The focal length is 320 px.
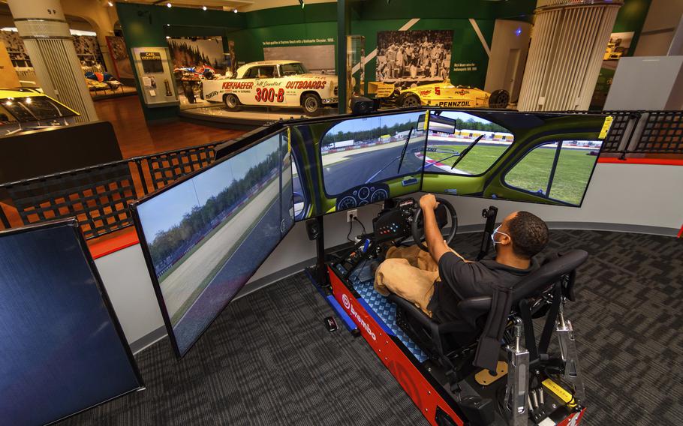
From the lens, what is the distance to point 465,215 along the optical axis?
13.1 feet

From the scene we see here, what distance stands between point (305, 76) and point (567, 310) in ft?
23.3

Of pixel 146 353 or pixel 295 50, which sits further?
pixel 295 50

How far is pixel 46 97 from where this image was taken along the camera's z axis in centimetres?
488

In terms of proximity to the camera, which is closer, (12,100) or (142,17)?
(12,100)

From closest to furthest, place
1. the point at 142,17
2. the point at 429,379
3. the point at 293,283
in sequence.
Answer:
the point at 429,379
the point at 293,283
the point at 142,17

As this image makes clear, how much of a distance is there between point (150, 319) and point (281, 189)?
5.02 ft

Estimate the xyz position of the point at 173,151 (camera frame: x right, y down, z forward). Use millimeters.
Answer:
(-1262, -466, 2391)

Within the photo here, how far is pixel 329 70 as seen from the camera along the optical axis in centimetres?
1022

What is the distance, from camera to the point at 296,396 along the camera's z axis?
7.08ft

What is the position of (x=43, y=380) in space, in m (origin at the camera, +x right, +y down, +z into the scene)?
(-1.04, 0.58, 1.11)

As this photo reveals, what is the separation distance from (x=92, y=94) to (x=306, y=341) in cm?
1729

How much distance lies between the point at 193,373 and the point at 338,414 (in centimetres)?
110

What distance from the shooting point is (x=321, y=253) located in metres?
2.97

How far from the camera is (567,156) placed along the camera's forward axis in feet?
8.00

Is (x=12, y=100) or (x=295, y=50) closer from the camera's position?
(x=12, y=100)

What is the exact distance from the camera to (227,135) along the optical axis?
7.45m

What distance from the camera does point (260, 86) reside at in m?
8.14

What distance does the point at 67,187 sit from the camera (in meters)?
2.31

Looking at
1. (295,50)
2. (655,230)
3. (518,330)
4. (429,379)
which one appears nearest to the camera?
(518,330)

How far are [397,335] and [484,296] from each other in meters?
0.98

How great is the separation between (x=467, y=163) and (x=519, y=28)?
10.6 metres

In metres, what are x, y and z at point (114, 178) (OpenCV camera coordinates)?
(-1.56, -0.23, 2.19)
